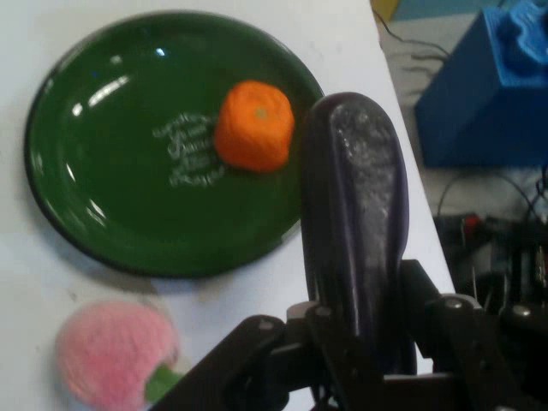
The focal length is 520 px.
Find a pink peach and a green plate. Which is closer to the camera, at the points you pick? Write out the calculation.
Pink peach: pixel (112, 349), depth ≈ 29.6 cm
Green plate: pixel (104, 163), depth ≈ 38.3 cm
Comparison: 29.6 < 38.3
Closer: pink peach
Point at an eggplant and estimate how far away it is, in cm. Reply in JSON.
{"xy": [353, 218], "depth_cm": 17.7}
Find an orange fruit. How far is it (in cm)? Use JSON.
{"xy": [254, 126], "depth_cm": 35.7}
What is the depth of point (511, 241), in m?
0.752
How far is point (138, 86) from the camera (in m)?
0.409
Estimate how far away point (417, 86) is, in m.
1.309
